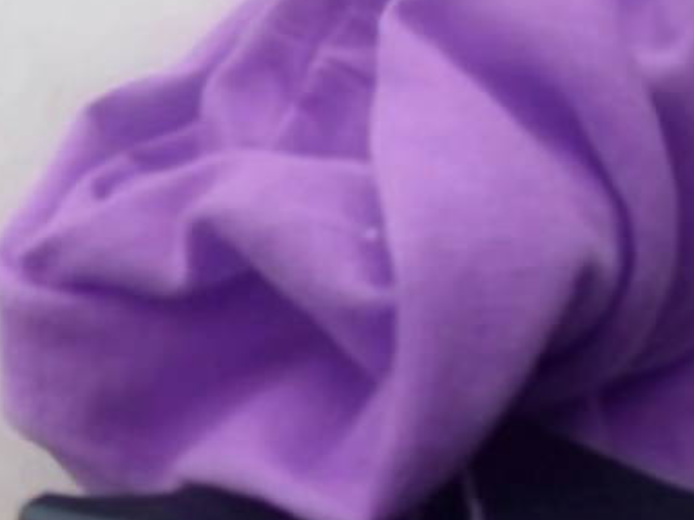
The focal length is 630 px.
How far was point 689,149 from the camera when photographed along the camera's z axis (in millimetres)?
77

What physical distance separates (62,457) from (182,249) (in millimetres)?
33

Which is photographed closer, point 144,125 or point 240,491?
point 240,491

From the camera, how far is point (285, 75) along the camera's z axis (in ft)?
0.29

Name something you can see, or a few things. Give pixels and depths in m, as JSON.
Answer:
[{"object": "t-shirt", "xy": [629, 127], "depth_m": 0.070}]

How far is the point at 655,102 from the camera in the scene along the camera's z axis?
0.07 metres

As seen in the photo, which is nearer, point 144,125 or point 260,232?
point 260,232

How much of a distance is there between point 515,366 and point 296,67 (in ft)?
0.18

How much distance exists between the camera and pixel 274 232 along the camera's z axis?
6.8 centimetres

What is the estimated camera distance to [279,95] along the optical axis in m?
0.09

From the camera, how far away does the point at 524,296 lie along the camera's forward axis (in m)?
0.06

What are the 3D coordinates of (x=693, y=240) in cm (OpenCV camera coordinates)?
(5.0, -0.3, 8.1)

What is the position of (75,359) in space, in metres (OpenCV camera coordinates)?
(-0.035, 0.013, 0.075)

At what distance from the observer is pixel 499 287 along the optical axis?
0.06 metres

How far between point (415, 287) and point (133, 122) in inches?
2.11

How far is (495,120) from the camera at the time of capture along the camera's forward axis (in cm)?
6.9

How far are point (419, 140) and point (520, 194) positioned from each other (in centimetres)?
1.3
